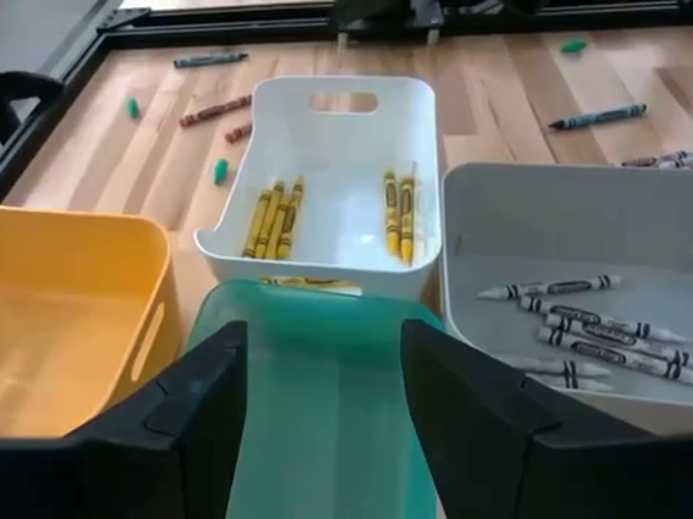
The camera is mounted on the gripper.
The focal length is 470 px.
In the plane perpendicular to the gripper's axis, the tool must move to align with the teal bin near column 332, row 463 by 1.6 centimetres to the right and 13.8 centimetres down.
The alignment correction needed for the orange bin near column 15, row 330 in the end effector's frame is 20.5 centimetres to the left and 10.4 centimetres down.
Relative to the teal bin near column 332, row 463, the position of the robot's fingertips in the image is higher.
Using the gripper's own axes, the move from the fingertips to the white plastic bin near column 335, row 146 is 3.1 centimetres to the right, 1.3 centimetres up and 31.7 centimetres forward.
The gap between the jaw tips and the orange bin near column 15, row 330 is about 30.4 centimetres.
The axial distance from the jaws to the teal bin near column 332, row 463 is 11.0 centimetres.
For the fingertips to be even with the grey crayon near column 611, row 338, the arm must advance 15.7 centimetres.
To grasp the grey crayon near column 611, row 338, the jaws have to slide right.
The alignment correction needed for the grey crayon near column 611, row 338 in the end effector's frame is 19.0 centimetres to the right and 8.5 centimetres down.
